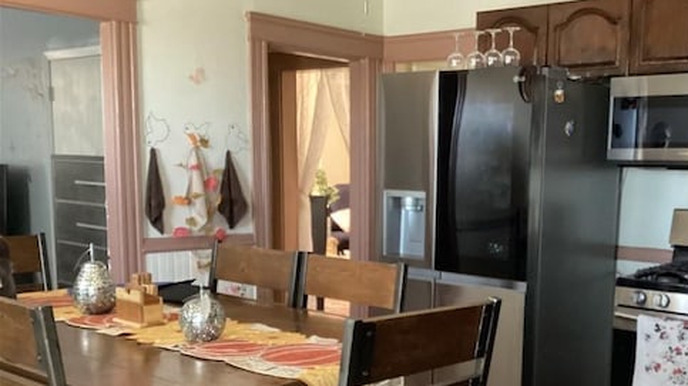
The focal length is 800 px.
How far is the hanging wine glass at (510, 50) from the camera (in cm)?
364.3
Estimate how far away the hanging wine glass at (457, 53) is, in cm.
379.1
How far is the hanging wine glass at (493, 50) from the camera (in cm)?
359.0
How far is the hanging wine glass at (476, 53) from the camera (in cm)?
362.2
